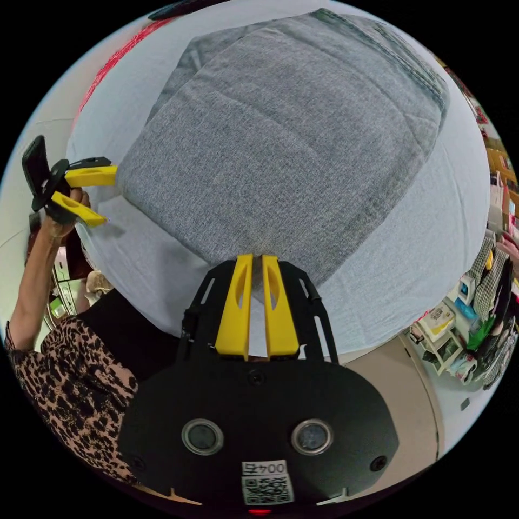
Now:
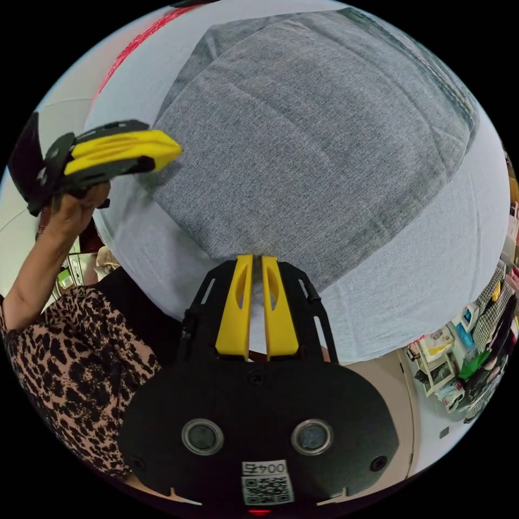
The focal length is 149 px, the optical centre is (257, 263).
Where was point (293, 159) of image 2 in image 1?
[284, 157]
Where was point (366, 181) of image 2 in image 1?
[352, 170]
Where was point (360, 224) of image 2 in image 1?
[353, 210]
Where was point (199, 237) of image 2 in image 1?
[197, 243]
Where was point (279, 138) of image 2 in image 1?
[268, 138]
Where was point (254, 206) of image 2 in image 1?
[251, 206]
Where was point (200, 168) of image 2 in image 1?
[193, 174]
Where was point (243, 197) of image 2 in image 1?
[239, 198]
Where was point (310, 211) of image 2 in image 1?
[304, 204]
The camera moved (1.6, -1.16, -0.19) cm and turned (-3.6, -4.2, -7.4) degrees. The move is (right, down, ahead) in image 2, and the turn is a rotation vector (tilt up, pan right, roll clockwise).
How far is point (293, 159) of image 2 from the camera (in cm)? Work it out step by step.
In image 1: (284, 157)
Lens distortion: too large to triangulate
Depth by eye: about 12.3 cm
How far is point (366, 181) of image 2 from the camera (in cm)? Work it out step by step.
In image 1: (352, 170)
Lens distortion: too large to triangulate
Depth by eye: about 11.2 cm
